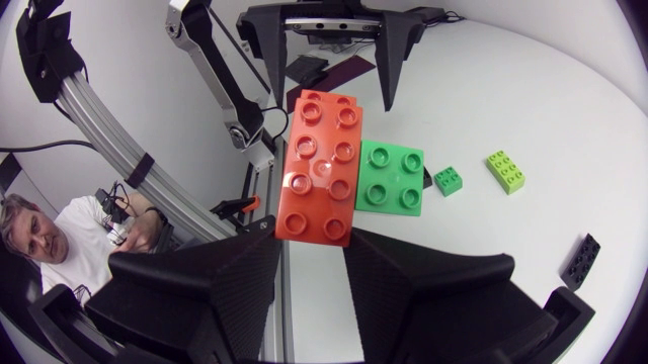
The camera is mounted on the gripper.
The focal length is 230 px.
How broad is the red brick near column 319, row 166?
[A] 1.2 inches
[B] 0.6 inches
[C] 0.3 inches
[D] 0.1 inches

A

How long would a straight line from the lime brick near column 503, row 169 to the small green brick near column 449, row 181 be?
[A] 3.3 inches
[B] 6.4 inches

A

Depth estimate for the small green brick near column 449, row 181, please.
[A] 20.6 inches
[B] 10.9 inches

B

